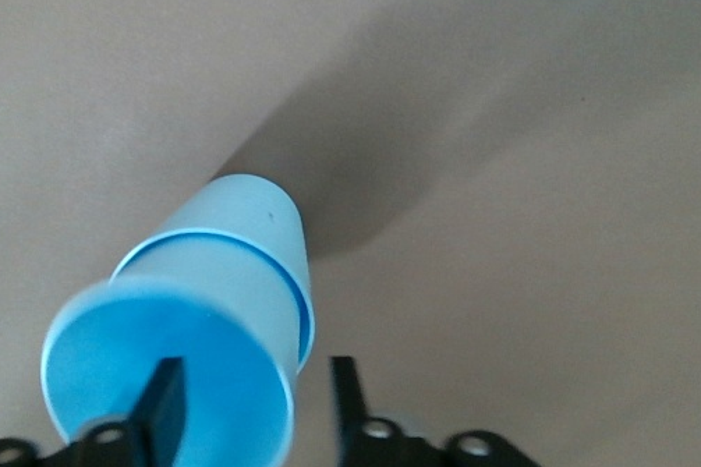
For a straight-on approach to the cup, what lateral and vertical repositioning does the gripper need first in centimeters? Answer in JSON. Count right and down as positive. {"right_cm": -1.0, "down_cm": -3.5}
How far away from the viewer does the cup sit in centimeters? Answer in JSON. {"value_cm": 13.7}
